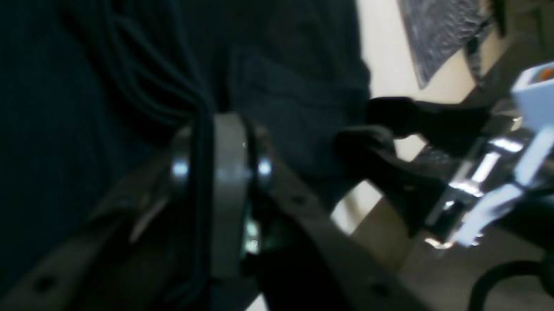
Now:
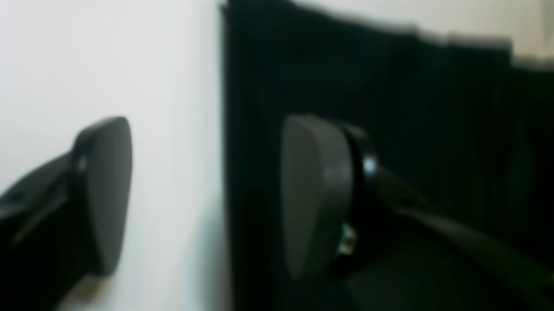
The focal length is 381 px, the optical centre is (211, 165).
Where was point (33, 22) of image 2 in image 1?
out of view
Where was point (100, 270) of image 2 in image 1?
on the gripper
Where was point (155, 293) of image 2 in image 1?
out of view
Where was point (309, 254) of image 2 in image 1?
on the gripper
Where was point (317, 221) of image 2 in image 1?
on the gripper
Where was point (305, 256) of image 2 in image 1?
on the gripper
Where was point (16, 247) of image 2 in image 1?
on the gripper
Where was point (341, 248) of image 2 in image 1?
on the gripper
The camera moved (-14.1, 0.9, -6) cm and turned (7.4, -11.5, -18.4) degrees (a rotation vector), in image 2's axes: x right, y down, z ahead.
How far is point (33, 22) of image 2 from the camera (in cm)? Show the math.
In image 1: out of view, so can't triangulate
Depth by eye ≈ 12.2 cm
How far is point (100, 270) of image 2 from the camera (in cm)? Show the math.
In image 1: it moves with the camera, so can't triangulate
Depth by eye ≈ 9.5 cm
